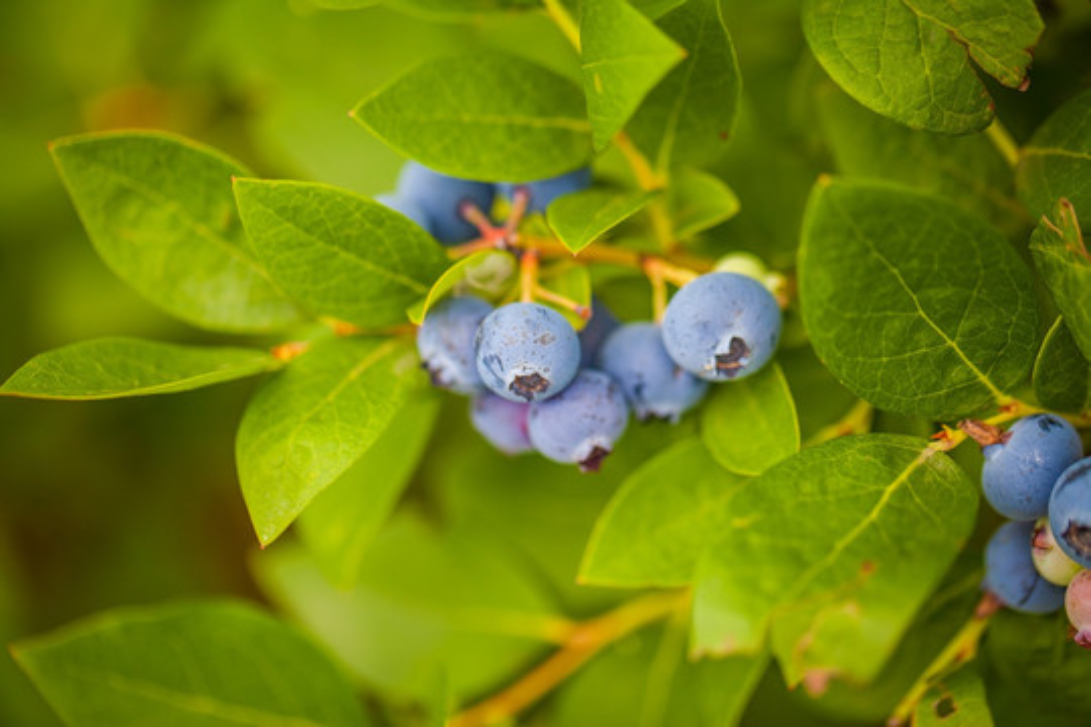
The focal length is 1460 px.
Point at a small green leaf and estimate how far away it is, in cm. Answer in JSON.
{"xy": [833, 554], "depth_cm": 16.2}
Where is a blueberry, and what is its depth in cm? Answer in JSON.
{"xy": [722, 326], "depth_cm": 17.6}
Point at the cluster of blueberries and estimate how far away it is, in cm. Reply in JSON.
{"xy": [588, 362], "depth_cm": 19.4}
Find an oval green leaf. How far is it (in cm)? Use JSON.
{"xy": [914, 299], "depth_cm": 16.5}
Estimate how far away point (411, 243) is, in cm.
18.6
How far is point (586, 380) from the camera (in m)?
0.184
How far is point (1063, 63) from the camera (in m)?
0.216
